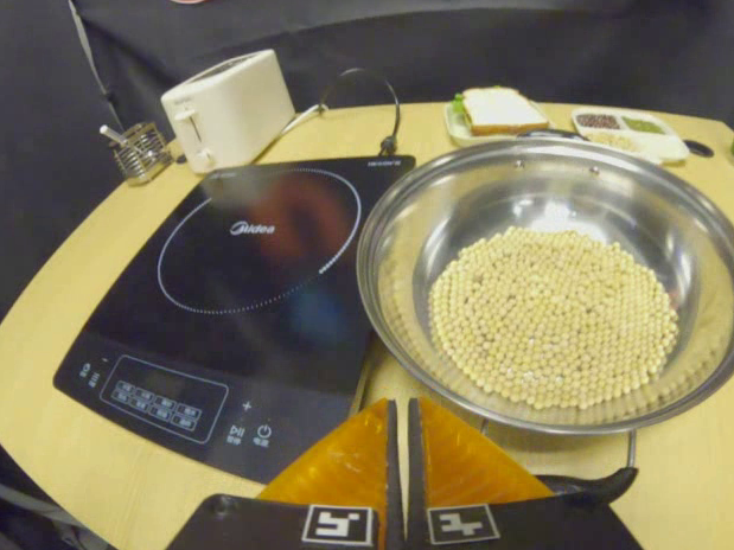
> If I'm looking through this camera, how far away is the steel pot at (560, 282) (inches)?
Maybe 10.4 in.
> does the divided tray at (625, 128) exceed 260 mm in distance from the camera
yes
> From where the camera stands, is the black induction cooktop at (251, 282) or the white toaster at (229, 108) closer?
The black induction cooktop is nearer the lens.
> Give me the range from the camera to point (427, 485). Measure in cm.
Maybe 8.8 cm.
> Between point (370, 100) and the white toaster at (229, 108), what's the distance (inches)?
They're about 14.3 in apart.
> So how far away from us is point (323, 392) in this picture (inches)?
Around 8.3 in.
